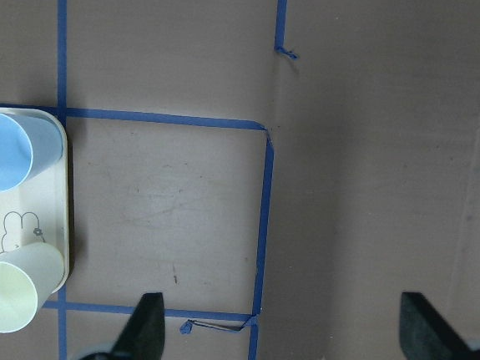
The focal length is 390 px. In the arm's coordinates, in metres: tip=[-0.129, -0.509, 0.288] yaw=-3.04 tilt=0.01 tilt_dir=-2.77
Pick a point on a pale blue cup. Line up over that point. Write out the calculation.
Pale blue cup: at (18, 157)
Where the gripper would land: (264, 182)
Offset right in the picture ≈ -0.281 m
Offset up in the picture ≈ 0.039 m
Picture right, in the arm's axes = (cos(yaw), sin(yaw)) = (cos(-3.04), sin(-3.04)) = (-0.995, -0.101)
Picture up, in the arm's axes = (-sin(yaw), cos(yaw)) = (0.101, -0.995)
Move = offset right × picture right + offset up × picture up = -0.281 × (-0.995, -0.101) + 0.039 × (0.101, -0.995) = (0.284, -0.010) m
New position = tip + move = (-0.129, -0.509) + (0.284, -0.010) = (0.155, -0.519) m
Length of the move = √(0.284² + (-0.010)²) = 0.284 m
Lined up to begin with (within 0.02 m)? 0.284 ≥ 0.02, so no
